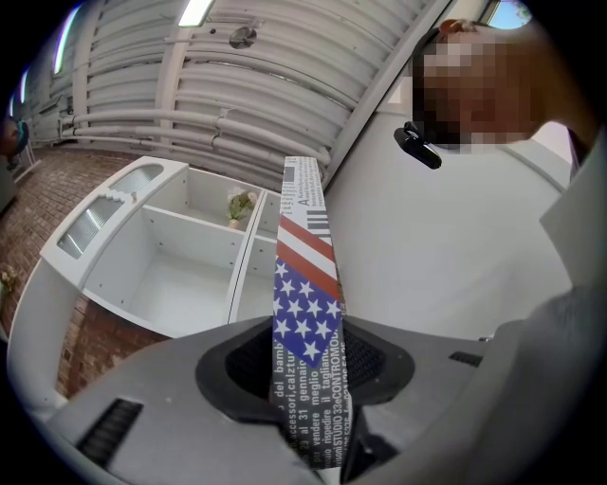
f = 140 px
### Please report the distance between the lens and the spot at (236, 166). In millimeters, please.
1161 millimeters.

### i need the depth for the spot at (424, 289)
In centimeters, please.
46.9 centimeters.

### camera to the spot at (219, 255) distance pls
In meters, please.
0.499 meters.

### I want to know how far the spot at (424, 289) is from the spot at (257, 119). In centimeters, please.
182.4 centimeters.

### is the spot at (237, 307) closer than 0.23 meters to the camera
No.

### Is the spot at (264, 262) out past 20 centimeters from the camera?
Yes.

